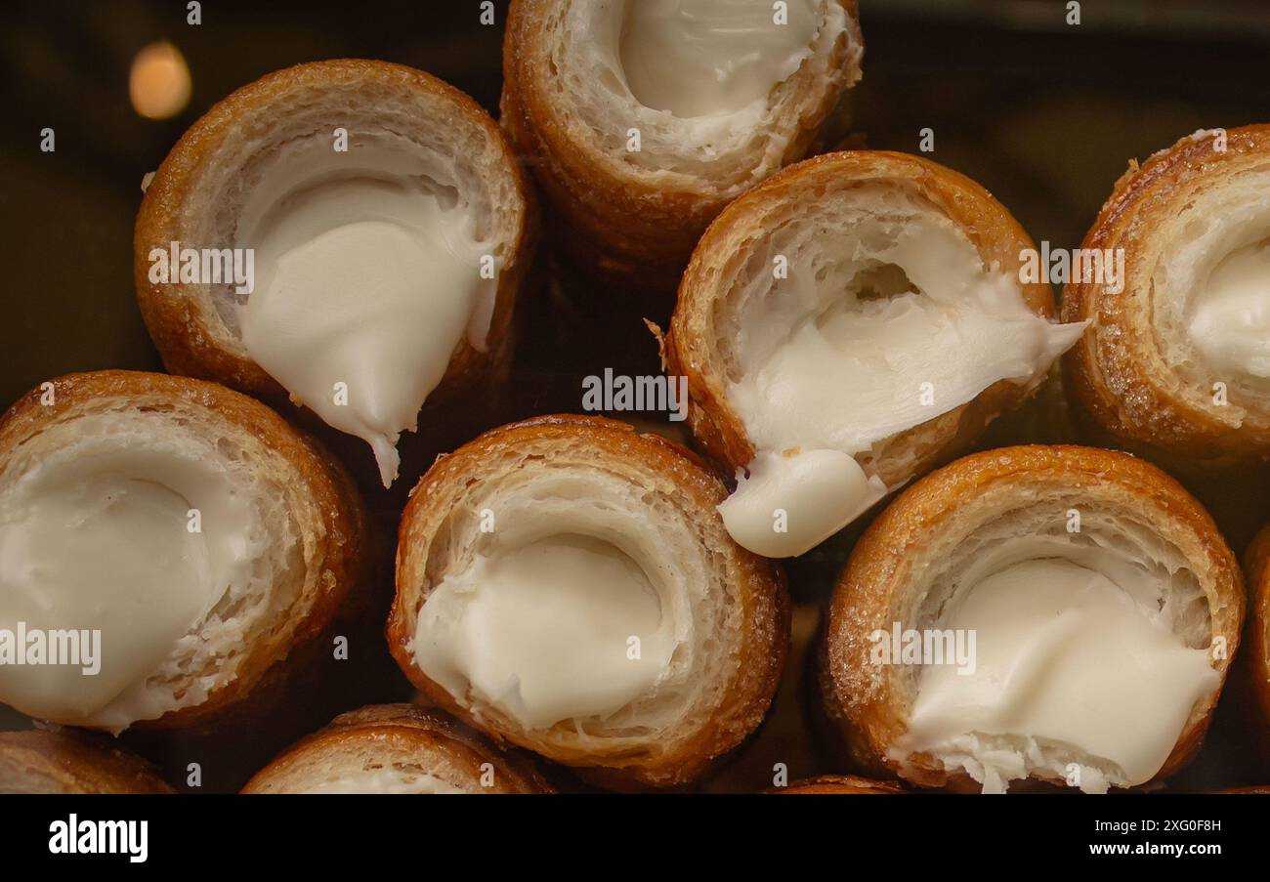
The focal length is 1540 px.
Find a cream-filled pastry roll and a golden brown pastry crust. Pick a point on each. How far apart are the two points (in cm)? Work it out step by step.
Cream-filled pastry roll: pixel (341, 246), depth: about 18.1 cm
Golden brown pastry crust: pixel (941, 505), depth: about 17.3 cm
Gap across the image: about 7.5 cm
Depth gap = 18.1 - 17.3 = 0.8 cm
Distance = sqrt(gap across the image^2 + depth gap^2) = sqrt(7.5^2 + 0.8^2) = 7.5 cm
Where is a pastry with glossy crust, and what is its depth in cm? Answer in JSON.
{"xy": [647, 534], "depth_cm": 17.3}
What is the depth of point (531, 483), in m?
0.17
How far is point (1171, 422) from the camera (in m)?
0.18
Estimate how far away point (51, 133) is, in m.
0.19
